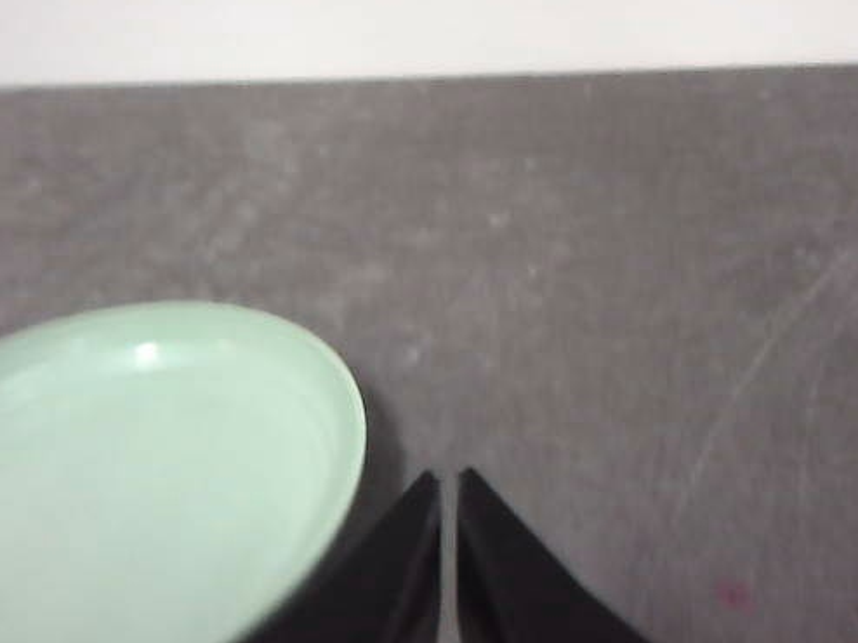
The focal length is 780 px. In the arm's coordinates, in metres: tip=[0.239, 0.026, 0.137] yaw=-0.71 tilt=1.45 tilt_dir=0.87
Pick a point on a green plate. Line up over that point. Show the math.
Green plate: pixel (101, 504)
Where the gripper would land: below the picture
Error right in the picture ≈ -0.142 m
Error up in the picture ≈ 0.130 m
Picture right, in the arm's axes = (cos(yaw), sin(yaw)) = (cos(-0.71), sin(-0.71)) = (0.758, -0.652)
Picture up, in the arm's axes = (-sin(yaw), cos(yaw)) = (0.652, 0.758)
Move = error right × picture right + error up × picture up = -0.142 × (0.758, -0.652) + 0.130 × (0.652, 0.758) = (-0.023, 0.191) m
Target = tip + move = (0.239, 0.026) + (-0.023, 0.191) = (0.216, 0.217) m
Length of the move = √((-0.023)² + 0.191²) = 0.192 m
Lined up before the move (within 0.02 m)? 0.192 ≥ 0.02, so no
